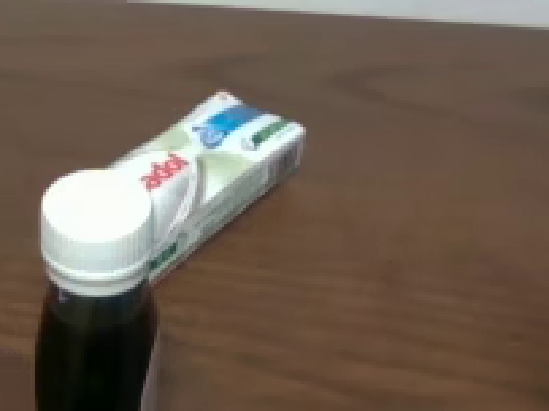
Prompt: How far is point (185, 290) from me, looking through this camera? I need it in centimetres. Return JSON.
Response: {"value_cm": 36.8}

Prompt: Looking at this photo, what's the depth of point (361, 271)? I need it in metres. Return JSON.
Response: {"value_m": 0.392}

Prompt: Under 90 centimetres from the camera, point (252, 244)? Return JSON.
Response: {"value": true}

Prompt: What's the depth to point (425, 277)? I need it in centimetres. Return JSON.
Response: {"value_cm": 39.6}

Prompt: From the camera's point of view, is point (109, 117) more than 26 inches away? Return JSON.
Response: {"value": false}

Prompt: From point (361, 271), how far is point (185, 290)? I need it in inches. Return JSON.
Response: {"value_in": 3.1}

